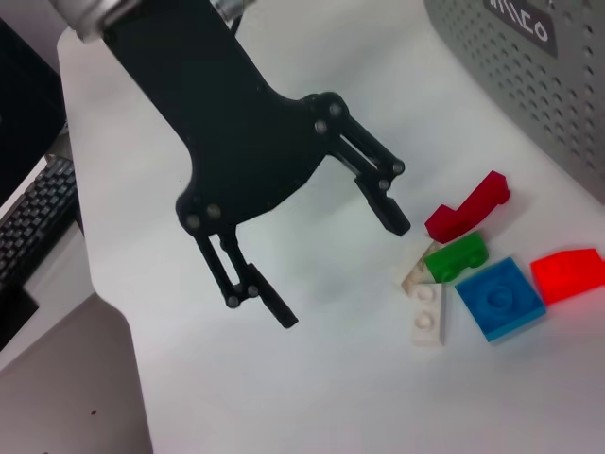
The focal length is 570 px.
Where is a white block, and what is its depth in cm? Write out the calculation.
Position in the image: (427, 295)
Edge pixels: (426, 284), (426, 345)
Span in pixels = 345 - 284 = 61 px
Real span ≈ 3.3 cm
Distance from the camera = focal length × real span / span in pixels = 570 × 3.3 / 61 = 30.8 cm
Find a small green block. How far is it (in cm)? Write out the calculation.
Position in the image: (467, 253)
Edge pixels: (431, 272), (484, 244)
Span in pixels = √((484 - 431)² + (272 - 244)²) = 60 px
Real span ≈ 3.1 cm
Distance from the camera = focal length × real span / span in pixels = 570 × 3.1 / 60 = 29.4 cm
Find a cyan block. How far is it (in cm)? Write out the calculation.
Position in the image: (503, 302)
Edge pixels: (486, 270), (517, 327)
Span in pixels = √((517 - 486)² + (327 - 270)²) = 65 px
Real span ≈ 3.2 cm
Distance from the camera = focal length × real span / span in pixels = 570 × 3.2 / 65 = 28.1 cm
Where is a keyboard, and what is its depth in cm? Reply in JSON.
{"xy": [43, 213], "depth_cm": 83.0}
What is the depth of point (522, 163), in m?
0.33
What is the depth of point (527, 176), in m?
0.32
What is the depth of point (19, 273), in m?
0.79
